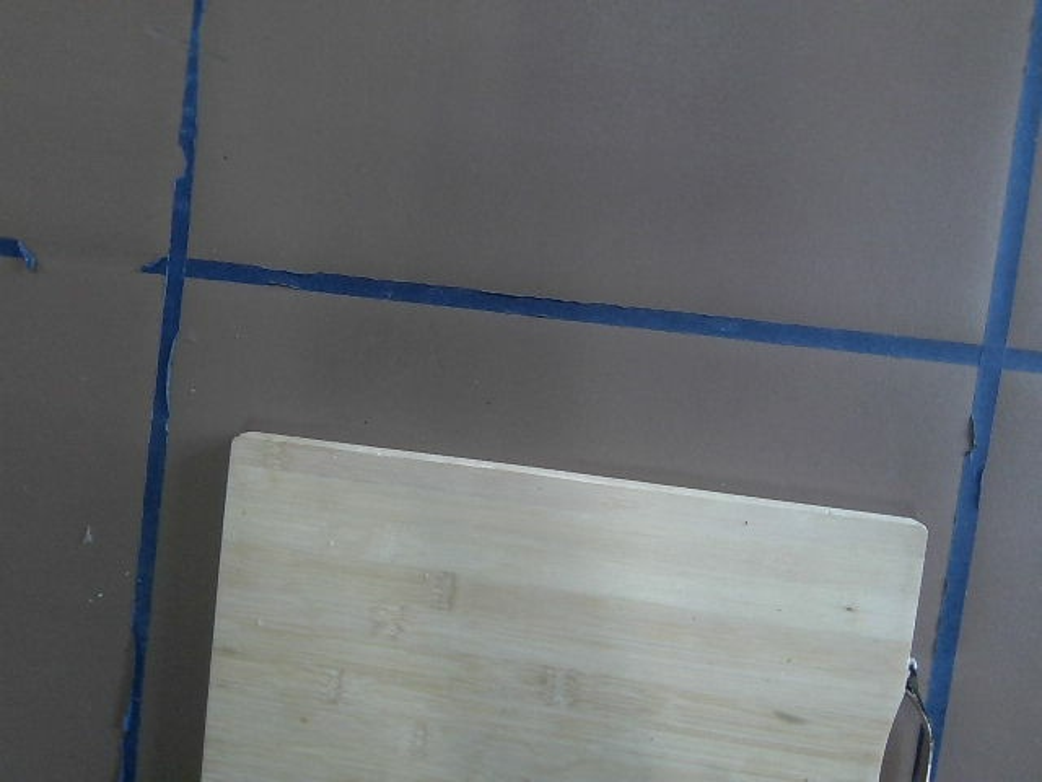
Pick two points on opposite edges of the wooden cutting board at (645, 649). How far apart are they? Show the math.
Real span ≈ 33.1 cm
Edge pixels: (217, 605), (904, 676)
Span in the image = sqrt((904 - 217)^2 + (676 - 605)^2) = 691 px
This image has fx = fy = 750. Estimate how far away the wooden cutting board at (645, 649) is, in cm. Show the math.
Depth = focal length * real span / span in the image = 750 * 33.1 / 691 = 35.9 cm
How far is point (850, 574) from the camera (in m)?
0.35
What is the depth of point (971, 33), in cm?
34.6
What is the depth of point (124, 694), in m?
0.40
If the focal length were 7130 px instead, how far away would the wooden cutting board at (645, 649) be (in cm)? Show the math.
Depth = focal length * real span / span in the image = 7130 * 33.1 / 691 = 341.5 cm
